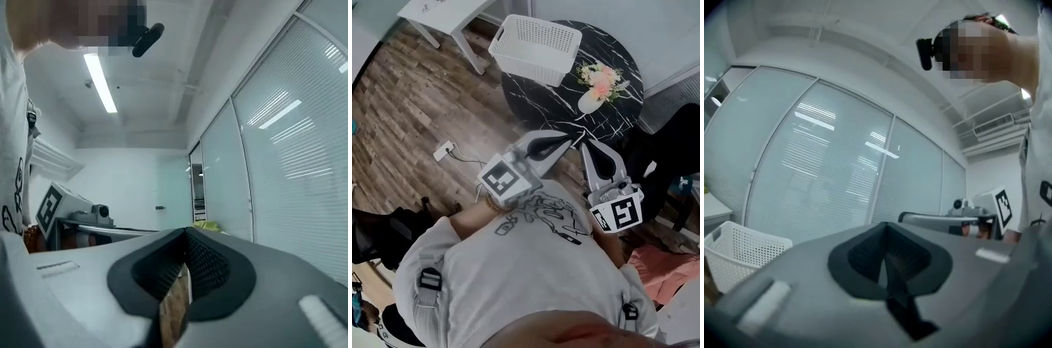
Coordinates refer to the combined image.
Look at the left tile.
Looking at the long ceiling strip light at x=100, y=81 and the point at x=196, y=57, the one further back is the point at x=196, y=57.
From the viewpoint of this photo, the point at x=221, y=123 is 1.49 m away.
Between the point at x=150, y=115 and the point at x=289, y=229, the greater distance from the camera belongs to the point at x=150, y=115.
